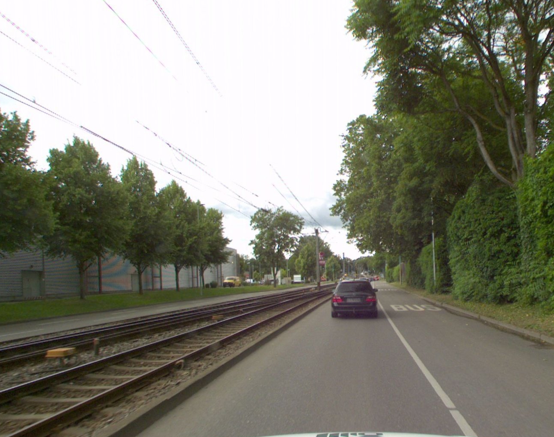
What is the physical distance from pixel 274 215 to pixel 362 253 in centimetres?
3673

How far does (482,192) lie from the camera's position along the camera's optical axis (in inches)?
660

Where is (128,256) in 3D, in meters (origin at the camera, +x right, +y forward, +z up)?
(-14.71, 45.33, -4.08)

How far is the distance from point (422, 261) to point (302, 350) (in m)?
26.8

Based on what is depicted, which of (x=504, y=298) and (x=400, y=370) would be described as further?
(x=504, y=298)

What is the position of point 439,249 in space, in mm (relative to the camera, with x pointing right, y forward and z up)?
(11360, 27363, -2048)

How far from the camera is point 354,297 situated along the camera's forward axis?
1427cm

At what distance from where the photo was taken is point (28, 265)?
39834mm

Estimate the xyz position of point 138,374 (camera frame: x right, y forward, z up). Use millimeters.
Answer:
(-2206, 6942, -2532)

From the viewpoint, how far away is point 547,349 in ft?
24.3

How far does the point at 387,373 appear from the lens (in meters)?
6.05

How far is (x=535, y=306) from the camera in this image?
40.0 ft

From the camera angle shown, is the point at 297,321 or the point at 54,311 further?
the point at 54,311

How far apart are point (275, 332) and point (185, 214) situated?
43.6 m

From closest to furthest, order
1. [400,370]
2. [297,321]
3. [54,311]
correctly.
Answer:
[400,370], [297,321], [54,311]

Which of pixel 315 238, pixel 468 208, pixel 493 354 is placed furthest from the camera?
pixel 315 238

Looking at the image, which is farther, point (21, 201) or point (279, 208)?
point (279, 208)

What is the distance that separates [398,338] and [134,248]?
3731 centimetres

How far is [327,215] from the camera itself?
144ft

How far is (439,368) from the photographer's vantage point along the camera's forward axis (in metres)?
6.22

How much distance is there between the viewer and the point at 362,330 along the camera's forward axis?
11.2m

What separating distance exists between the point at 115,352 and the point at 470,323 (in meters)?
10.1

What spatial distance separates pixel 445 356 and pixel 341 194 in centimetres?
3974
